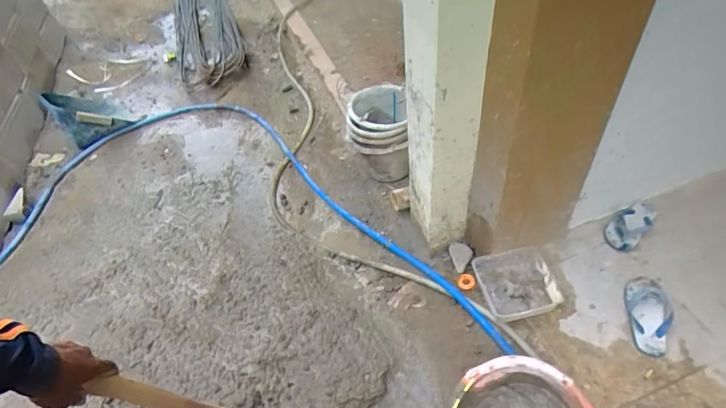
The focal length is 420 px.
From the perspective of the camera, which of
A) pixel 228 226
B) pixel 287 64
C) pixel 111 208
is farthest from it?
pixel 287 64

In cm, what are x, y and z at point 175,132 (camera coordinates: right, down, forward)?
(-99.9, -38.2, 225.8)

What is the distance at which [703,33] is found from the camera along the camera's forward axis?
3.160ft

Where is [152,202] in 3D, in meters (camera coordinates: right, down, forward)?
(-0.941, -0.008, 1.892)

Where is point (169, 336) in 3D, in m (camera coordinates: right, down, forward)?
(-0.589, 0.403, 1.289)

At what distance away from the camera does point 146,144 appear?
2226mm

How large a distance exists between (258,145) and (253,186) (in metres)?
0.300

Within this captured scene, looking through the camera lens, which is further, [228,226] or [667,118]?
[228,226]

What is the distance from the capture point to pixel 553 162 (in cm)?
109.9

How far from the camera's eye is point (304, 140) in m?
2.104

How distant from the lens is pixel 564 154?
108.3 centimetres

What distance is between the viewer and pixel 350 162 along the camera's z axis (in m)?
1.897

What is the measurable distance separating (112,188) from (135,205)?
0.232 metres

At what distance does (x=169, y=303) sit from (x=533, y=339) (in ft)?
3.706

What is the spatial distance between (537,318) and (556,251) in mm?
254

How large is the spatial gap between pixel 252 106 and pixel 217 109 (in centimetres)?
19.0

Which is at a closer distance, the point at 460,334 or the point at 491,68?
the point at 491,68

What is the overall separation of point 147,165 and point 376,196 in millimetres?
1182

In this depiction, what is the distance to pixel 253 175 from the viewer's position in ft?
6.484

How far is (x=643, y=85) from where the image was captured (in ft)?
3.398

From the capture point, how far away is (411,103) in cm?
111.6

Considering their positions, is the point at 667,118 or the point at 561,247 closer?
the point at 667,118

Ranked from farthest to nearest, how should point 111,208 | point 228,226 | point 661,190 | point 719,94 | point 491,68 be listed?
point 111,208 → point 228,226 → point 661,190 → point 719,94 → point 491,68
